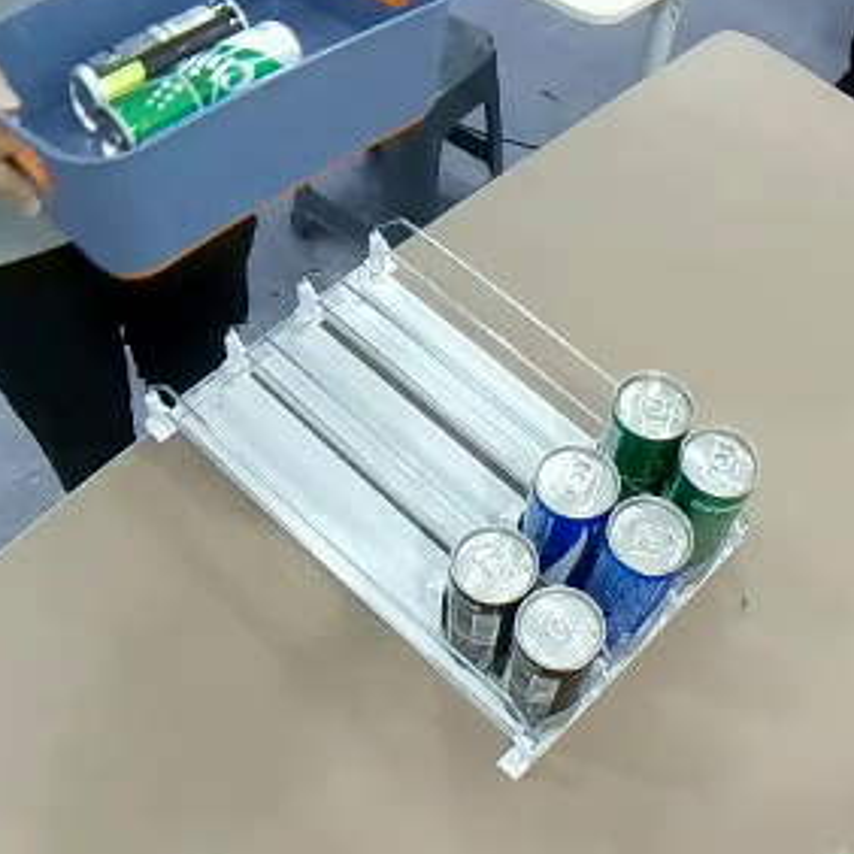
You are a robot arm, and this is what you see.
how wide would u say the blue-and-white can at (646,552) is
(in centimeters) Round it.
5
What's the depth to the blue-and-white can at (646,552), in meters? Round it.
0.62
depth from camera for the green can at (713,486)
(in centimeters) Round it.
65
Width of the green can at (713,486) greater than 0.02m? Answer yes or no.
Yes
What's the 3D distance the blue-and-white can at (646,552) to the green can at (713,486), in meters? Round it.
0.06
